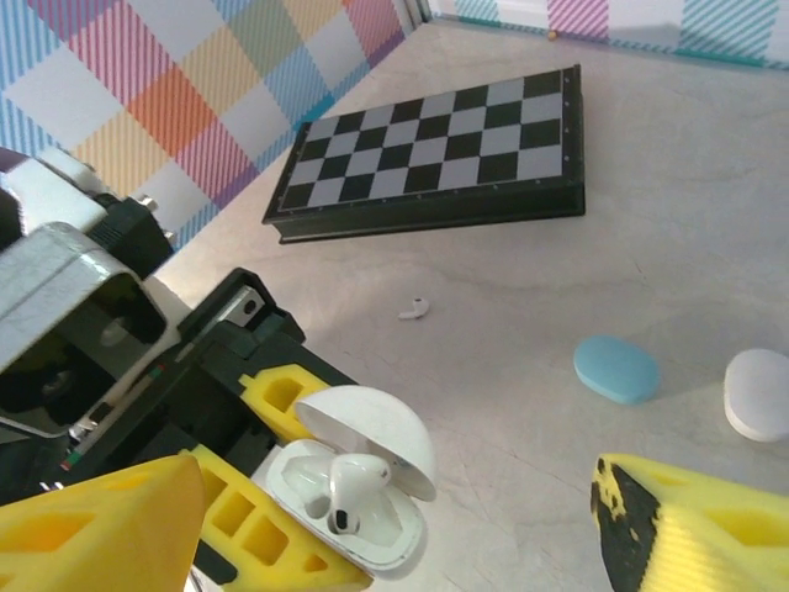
Is the charging case seen at (349, 418) more than 3 cm from where the gripper's forward line would pass? Answer in JSON.
=> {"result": false}
Is the Euclidean distance from the gripper fingertips to the earbud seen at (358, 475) greater than 9 cm? Answer in JSON.
=> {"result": false}
If the camera-carrying gripper advances 1.6 cm, do the fingertips stop short of the point even with the charging case seen at (349, 418)? Answer in JSON.
=> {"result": true}
